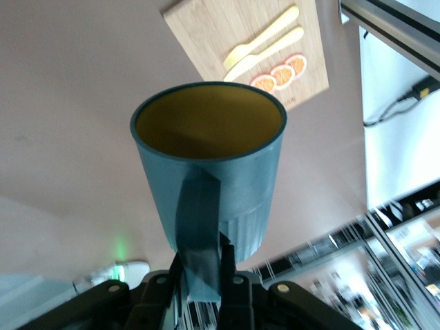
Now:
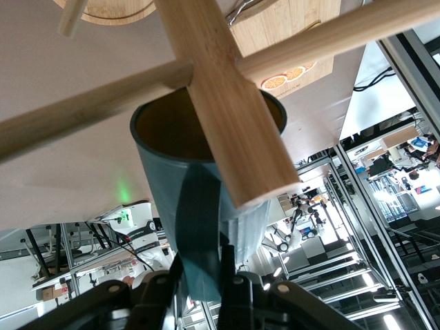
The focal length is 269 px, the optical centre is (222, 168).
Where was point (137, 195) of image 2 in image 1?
[133, 249]
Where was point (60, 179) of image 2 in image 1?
[38, 195]
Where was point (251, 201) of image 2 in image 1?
moved
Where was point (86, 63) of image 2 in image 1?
[57, 23]
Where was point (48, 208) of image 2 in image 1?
[26, 243]
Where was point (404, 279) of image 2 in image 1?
out of view
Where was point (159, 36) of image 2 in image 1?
[128, 0]
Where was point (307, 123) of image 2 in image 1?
[321, 170]
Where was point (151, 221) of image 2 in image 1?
hidden
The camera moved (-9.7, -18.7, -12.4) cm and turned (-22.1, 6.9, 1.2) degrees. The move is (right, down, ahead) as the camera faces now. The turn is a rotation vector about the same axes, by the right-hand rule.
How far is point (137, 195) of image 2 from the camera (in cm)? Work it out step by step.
In image 1: (133, 249)
Lens distortion: small
Corrected for the turn = (133, 249) rotated by (22.1, -6.9, -1.2) degrees = (100, 146)
Parallax in y = 146 - 195 = -49 px
Pixels from centre = 146 - 168 = -22 px
Depth = (focal length × move down - pixels from centre × move ahead) / parallax = (269 × (-18.7) - (-22) × (-12.4)) / (-49) = (-5030.3 - 272.8) / (-49) = -5303.1 / (-49) = 108.2 cm
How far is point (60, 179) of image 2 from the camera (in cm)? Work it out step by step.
In image 1: (38, 195)
Lens distortion: small
Corrected for the turn = (38, 195) rotated by (22.1, -6.9, -1.2) degrees = (-23, 91)
Parallax in y = 91 - 179 = -88 px
Pixels from centre = 91 - 168 = -77 px
Depth = (focal length × move down - pixels from centre × move ahead) / parallax = (269 × (-18.7) - (-77) × (-12.4)) / (-88) = (-5030.3 - 954.8) / (-88) = -5985.1 / (-88) = 68.0 cm
